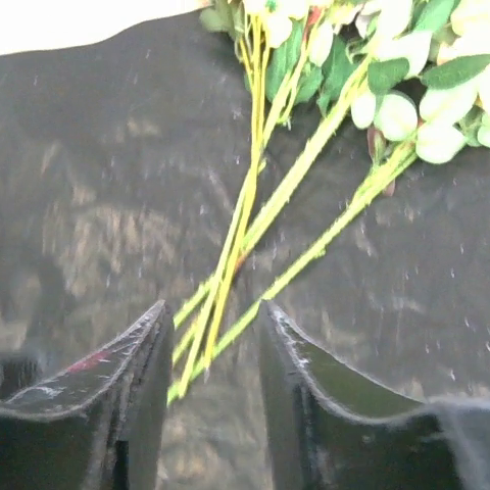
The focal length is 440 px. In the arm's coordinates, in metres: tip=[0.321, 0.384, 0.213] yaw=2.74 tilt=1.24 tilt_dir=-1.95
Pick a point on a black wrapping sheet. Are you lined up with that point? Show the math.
Black wrapping sheet: pixel (480, 293)
Where the gripper would land if lowered straight down: (232, 368)
Offset right in the image: about 0.190 m
Offset up in the image: about 0.055 m
Image right, in the arm's axes = (cos(yaw), sin(yaw)) = (cos(2.74), sin(2.74)) = (-0.920, 0.391)
Image up, in the arm's axes = (-sin(yaw), cos(yaw)) = (-0.391, -0.920)
Move = offset right * image right + offset up * image up = 0.190 * (-0.920, 0.391) + 0.055 * (-0.391, -0.920) = (-0.196, 0.024) m
Target = tip + move = (0.321, 0.384) + (-0.196, 0.024) = (0.125, 0.408) m
Length of the move = sqrt((-0.196)^2 + 0.024^2) = 0.197 m
Lined up (within 0.02 m)? 0.197 >= 0.02, so no
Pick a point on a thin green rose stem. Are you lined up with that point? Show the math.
Thin green rose stem: pixel (384, 174)
Where the gripper would land if lowered straight down: (232, 368)
Offset right in the image: about 0.124 m
Offset up in the image: about 0.150 m
Image right, in the arm's axes = (cos(yaw), sin(yaw)) = (cos(2.74), sin(2.74)) = (-0.920, 0.391)
Image up, in the arm's axes = (-sin(yaw), cos(yaw)) = (-0.391, -0.920)
Move = offset right * image right + offset up * image up = 0.124 * (-0.920, 0.391) + 0.150 * (-0.391, -0.920) = (-0.173, -0.090) m
Target = tip + move = (0.321, 0.384) + (-0.173, -0.090) = (0.148, 0.294) m
Length of the move = sqrt((-0.173)^2 + (-0.090)^2) = 0.195 m
Lined up (within 0.02 m)? 0.195 >= 0.02, so no
